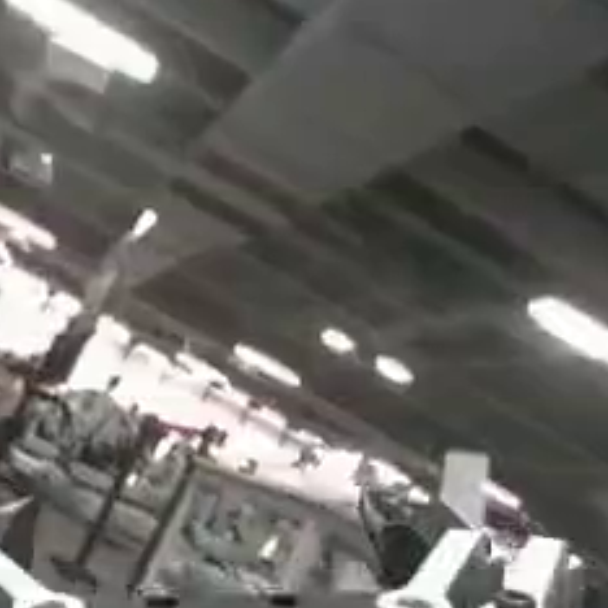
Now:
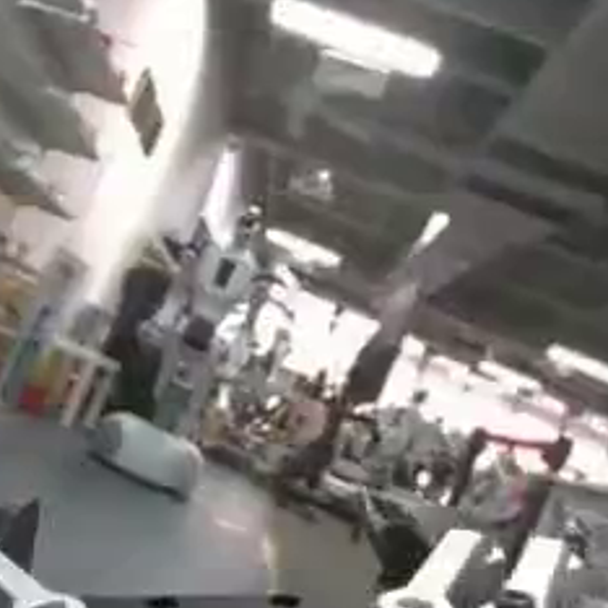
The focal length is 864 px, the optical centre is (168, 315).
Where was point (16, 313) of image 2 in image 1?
out of view
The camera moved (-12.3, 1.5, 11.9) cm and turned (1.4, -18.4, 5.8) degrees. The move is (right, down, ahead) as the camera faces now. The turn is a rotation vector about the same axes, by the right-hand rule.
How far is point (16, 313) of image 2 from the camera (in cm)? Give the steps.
In image 1: out of view, so can't triangulate
Depth by eye ≈ 454.1 cm
